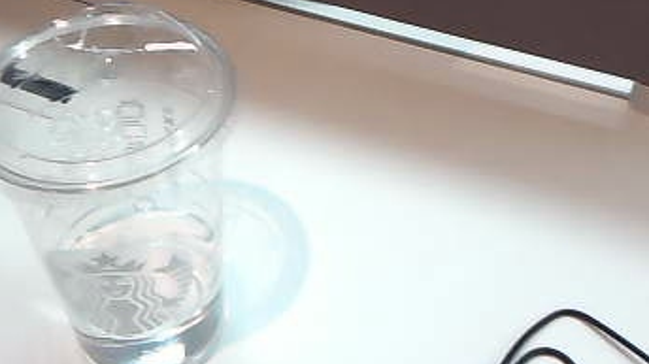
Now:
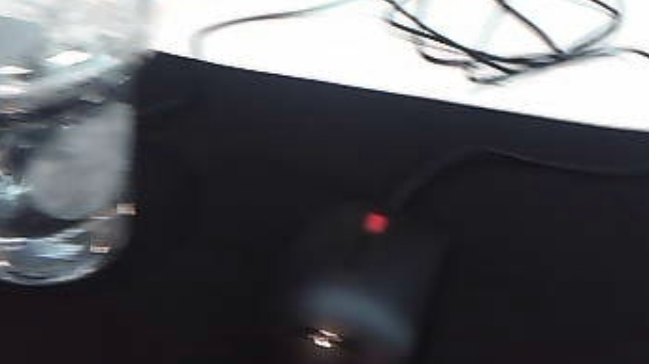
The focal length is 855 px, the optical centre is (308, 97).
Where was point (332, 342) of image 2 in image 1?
out of view
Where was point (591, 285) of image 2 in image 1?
out of view
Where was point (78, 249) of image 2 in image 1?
out of view
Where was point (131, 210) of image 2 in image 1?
out of view
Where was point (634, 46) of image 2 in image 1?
out of view
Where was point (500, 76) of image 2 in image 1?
out of view
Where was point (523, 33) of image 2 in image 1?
out of view
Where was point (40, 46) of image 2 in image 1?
out of view
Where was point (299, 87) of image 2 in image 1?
out of view
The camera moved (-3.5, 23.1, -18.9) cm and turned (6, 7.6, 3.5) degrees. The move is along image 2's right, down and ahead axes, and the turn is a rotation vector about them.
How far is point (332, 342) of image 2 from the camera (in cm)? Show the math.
Match in image 1: out of view, so can't triangulate
Estimated depth ≈ 29.0 cm
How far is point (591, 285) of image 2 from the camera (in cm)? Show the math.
Match in image 1: out of view, so can't triangulate
Estimated depth ≈ 34.5 cm
